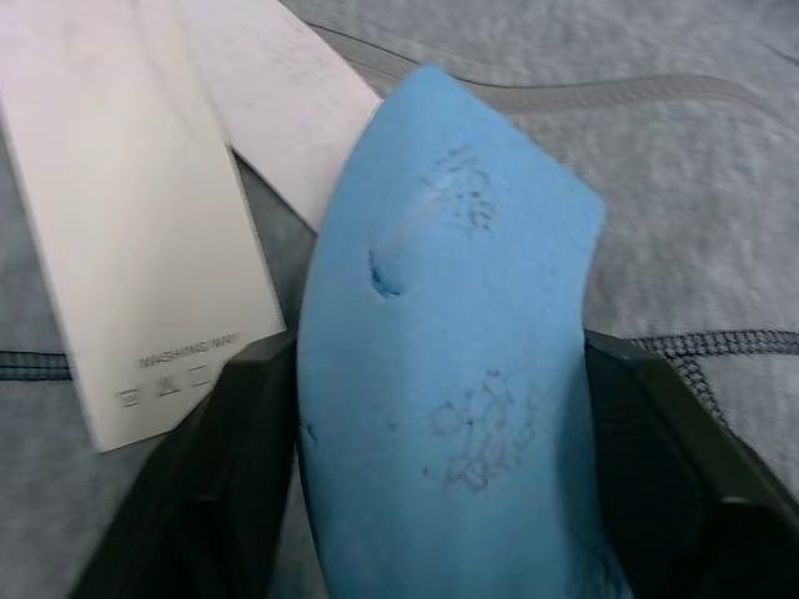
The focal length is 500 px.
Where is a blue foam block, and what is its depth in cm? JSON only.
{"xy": [447, 443], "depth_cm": 7.1}
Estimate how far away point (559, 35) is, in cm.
14.5
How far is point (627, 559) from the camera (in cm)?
7.1
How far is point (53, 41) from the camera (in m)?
0.107
